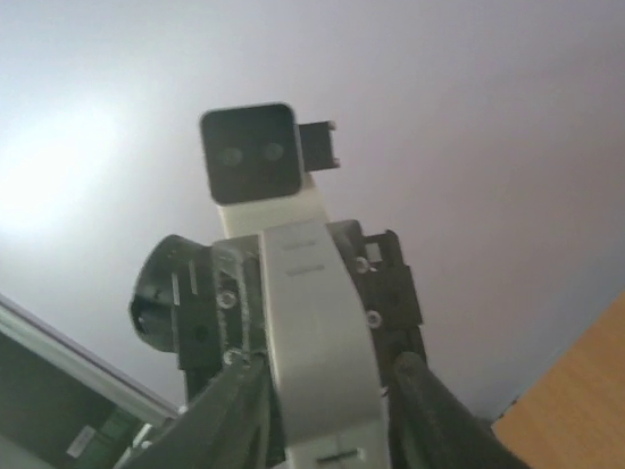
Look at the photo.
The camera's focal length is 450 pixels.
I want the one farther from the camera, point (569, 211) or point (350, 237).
point (569, 211)
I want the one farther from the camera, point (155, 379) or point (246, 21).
point (155, 379)
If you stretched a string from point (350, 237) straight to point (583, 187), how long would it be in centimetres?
approx. 61.3 centimetres
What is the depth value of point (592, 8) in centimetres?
approx. 57.1 centimetres
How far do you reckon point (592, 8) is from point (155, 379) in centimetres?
approx. 85.0 centimetres
